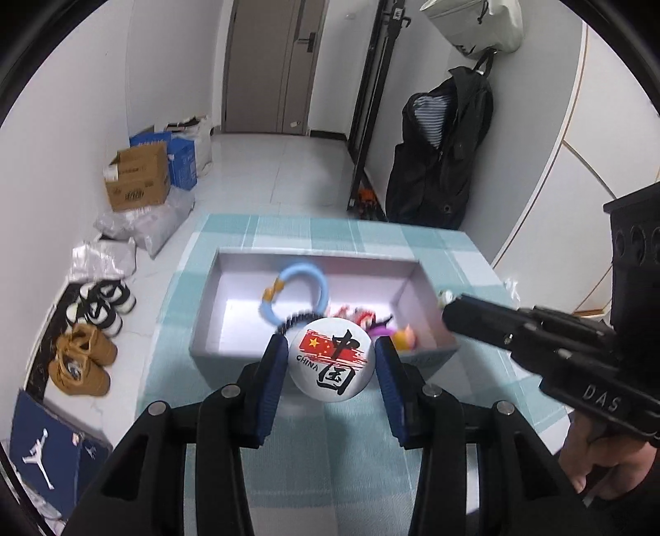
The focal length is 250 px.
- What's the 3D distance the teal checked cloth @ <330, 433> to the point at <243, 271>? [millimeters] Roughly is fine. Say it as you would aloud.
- one hundred fifty-two millimetres
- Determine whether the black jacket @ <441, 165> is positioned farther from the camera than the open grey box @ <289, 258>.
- yep
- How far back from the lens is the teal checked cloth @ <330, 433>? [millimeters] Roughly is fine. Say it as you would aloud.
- one hundred sixty-six millimetres
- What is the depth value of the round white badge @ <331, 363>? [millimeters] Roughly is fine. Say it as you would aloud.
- one hundred sixteen millimetres
